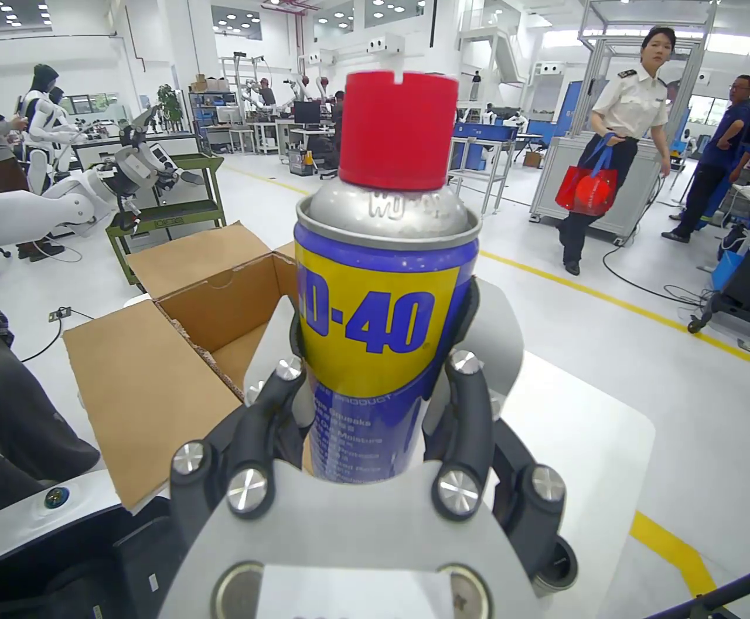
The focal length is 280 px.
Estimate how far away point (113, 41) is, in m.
4.097
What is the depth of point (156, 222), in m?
1.552
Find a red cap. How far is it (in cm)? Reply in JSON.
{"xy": [396, 132], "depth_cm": 7.2}
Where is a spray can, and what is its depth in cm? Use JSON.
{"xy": [387, 250], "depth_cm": 7.6}
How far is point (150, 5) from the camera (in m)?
4.016
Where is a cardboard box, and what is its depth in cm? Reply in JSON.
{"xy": [160, 368], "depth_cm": 31.7}
